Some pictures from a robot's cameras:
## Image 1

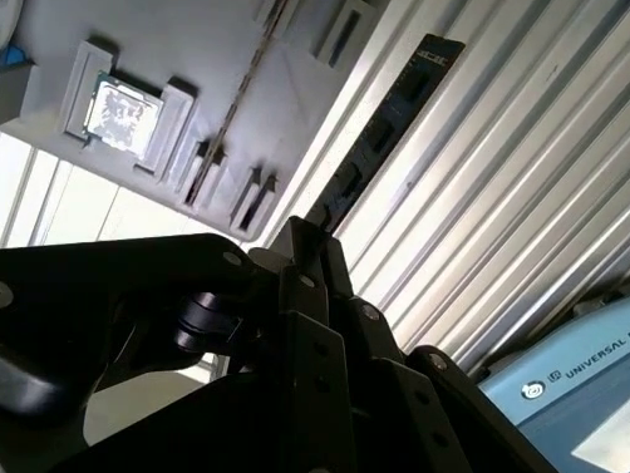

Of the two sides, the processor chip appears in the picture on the left.
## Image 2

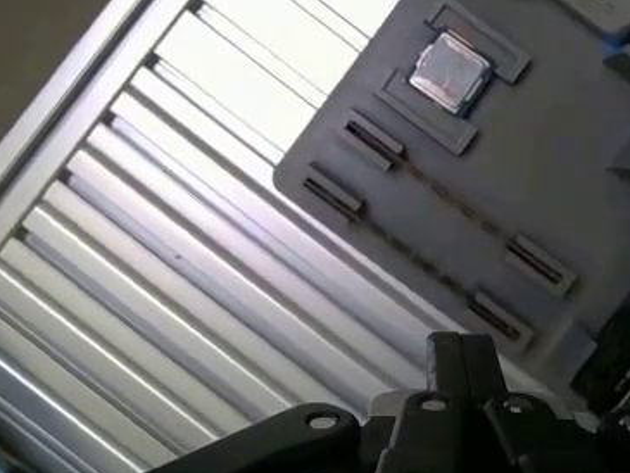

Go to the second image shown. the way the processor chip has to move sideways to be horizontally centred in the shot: left.
